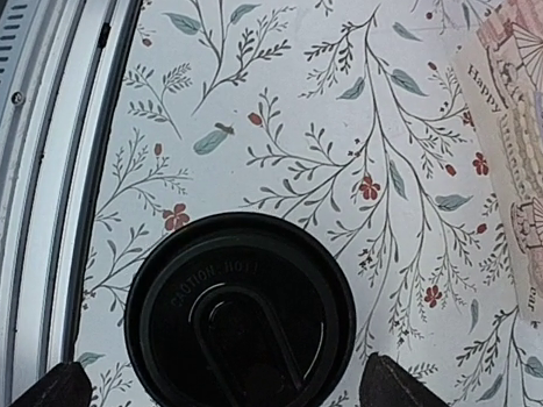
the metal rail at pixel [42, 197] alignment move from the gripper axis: Left by 128 millimetres / down by 39 millimetres.
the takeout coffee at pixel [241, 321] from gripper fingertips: 39 millimetres.
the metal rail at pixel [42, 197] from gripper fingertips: 224 millimetres.
